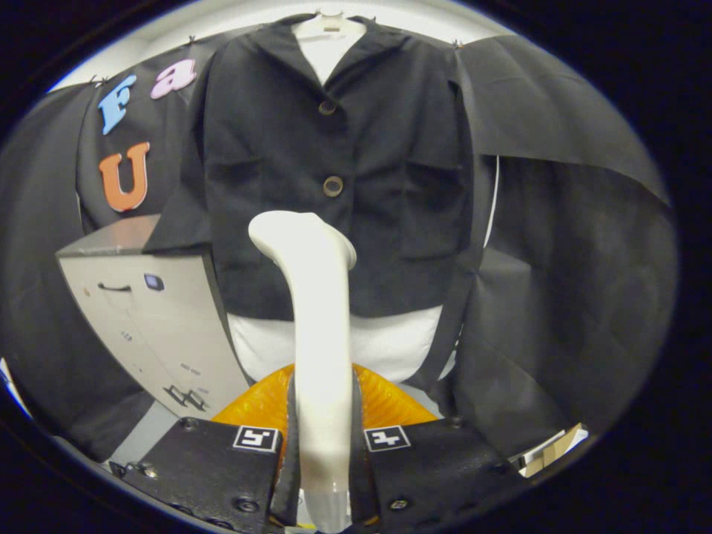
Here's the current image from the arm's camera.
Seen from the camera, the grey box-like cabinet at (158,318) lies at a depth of 343 mm.
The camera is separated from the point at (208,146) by 240 mm.
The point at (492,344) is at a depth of 812 mm.
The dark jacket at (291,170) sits 269 mm from the camera.
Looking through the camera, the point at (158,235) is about 266 mm away.
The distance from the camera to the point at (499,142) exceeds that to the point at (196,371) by 149 mm.
